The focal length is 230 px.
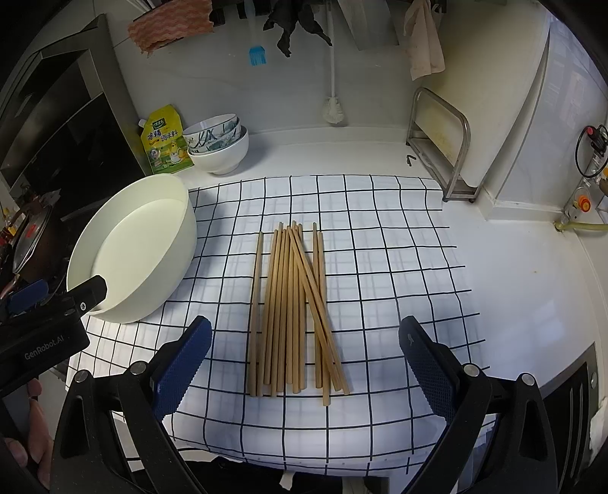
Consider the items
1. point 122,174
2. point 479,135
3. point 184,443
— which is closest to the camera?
point 184,443

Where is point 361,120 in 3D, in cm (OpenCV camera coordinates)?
(13.1, -32.2, 46.3)

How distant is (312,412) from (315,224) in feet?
0.867

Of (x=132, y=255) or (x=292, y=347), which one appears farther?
(x=132, y=255)

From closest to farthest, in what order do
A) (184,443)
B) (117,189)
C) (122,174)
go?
(184,443) → (122,174) → (117,189)

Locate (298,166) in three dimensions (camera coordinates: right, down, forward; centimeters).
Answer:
(-1.3, -19.1, 45.6)

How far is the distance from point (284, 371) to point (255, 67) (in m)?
0.541

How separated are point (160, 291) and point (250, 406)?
0.616ft

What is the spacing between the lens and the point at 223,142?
1.255ft

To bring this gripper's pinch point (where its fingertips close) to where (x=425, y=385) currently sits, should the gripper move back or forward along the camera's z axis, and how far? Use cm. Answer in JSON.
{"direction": "back", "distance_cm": 5.5}

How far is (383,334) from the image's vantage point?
0.259m

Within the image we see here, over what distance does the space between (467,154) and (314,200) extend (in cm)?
27.8

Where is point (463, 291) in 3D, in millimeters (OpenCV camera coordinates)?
(225, 46, 274)

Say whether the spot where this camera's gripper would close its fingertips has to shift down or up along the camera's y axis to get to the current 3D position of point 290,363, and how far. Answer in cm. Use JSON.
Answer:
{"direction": "down", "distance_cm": 8.2}

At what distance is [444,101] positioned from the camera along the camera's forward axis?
0.951 feet

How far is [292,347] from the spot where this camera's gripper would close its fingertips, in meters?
0.146

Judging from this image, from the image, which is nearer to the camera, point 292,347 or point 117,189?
point 292,347

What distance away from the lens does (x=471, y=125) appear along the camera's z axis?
250 millimetres

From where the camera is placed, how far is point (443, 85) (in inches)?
10.93

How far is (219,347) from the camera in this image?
0.265 m

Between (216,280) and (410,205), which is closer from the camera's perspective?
(216,280)

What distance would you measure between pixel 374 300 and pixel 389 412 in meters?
0.140

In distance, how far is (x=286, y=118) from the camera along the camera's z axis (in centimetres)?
46.2

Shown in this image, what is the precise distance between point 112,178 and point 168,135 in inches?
8.10

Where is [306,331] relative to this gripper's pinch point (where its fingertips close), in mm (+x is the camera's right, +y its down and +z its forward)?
(0, 49, 142)

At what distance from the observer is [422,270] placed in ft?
0.983

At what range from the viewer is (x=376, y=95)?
406 mm
